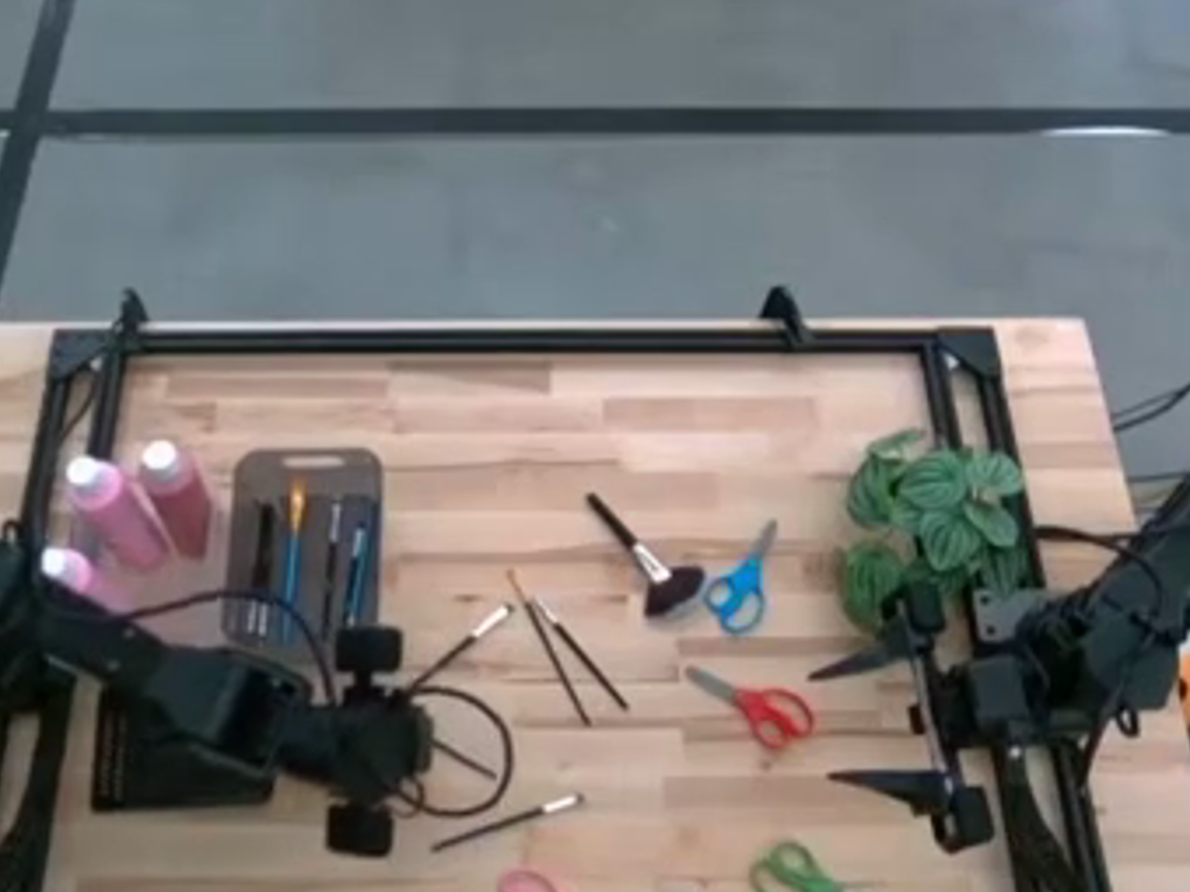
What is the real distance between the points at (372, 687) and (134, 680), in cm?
23.9
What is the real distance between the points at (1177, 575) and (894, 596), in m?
0.203
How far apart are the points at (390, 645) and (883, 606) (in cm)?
39.3
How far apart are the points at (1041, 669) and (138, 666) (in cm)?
62.9
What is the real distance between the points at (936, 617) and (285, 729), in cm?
47.2
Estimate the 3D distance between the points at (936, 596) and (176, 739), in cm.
55.1
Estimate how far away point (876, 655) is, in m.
0.800
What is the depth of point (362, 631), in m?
0.938
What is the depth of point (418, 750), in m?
0.864
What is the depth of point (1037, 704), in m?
0.776
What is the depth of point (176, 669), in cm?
76.6
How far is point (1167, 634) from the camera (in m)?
0.724
